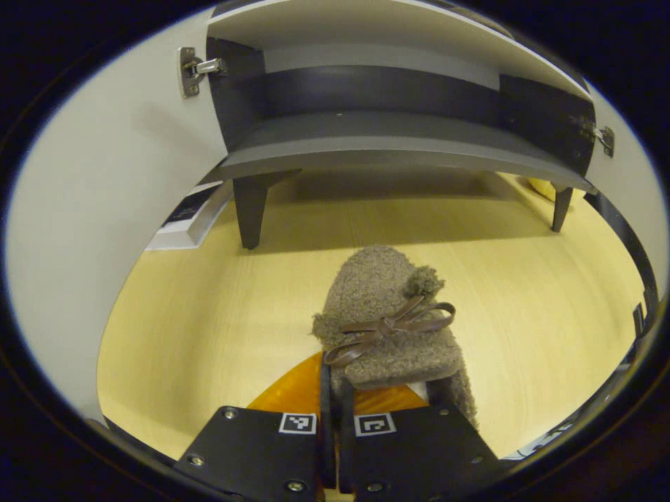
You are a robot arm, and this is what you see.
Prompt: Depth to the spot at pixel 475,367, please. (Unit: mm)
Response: Around 139mm.

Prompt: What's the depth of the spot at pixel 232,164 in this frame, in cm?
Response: Around 13.9cm.

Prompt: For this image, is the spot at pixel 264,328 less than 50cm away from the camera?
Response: Yes.

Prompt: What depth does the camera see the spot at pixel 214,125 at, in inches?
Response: Around 4.9in.

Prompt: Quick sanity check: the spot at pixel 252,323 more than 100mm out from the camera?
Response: Yes.

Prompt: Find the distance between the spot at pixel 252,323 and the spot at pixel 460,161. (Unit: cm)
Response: Around 23.8cm.

